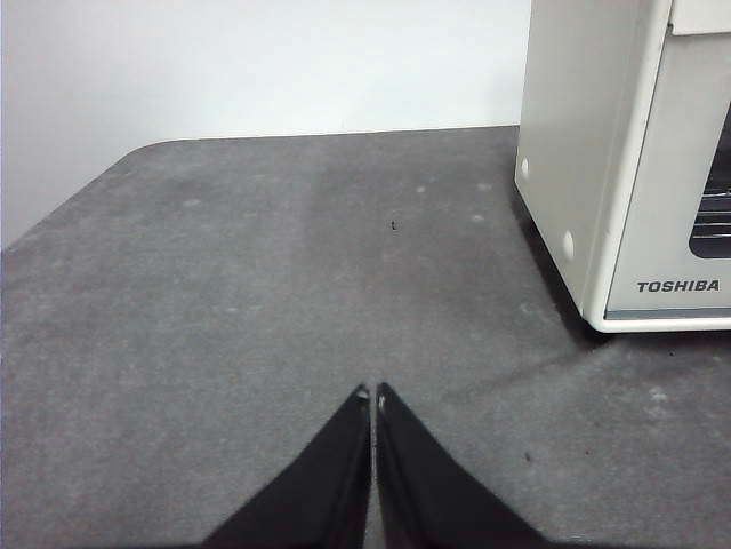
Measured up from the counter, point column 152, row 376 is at 0 cm.
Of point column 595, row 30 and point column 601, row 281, point column 601, row 281 is lower.
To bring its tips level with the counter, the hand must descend 12 cm.
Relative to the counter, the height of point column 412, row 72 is 7 cm.
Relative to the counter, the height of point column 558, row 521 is 0 cm.
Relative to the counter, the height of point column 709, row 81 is 16 cm.
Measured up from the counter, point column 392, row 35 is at 12 cm.
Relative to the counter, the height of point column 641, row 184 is 11 cm.
